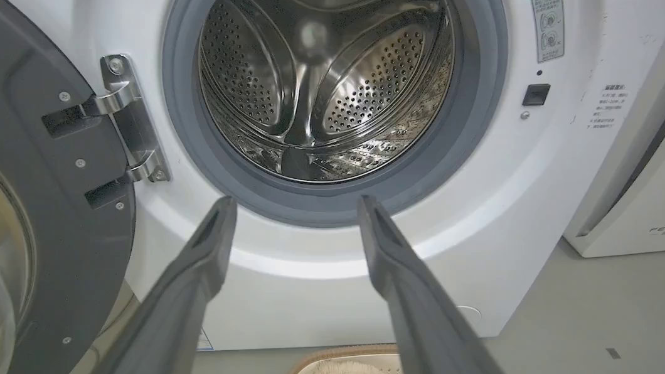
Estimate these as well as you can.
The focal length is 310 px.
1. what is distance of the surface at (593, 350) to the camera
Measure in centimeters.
59.9
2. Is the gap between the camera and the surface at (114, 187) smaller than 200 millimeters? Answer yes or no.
No
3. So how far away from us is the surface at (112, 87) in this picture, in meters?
0.272
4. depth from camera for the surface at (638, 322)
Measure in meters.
0.643
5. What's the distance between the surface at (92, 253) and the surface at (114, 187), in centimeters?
6.8
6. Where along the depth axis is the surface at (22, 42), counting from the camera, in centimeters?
18.7
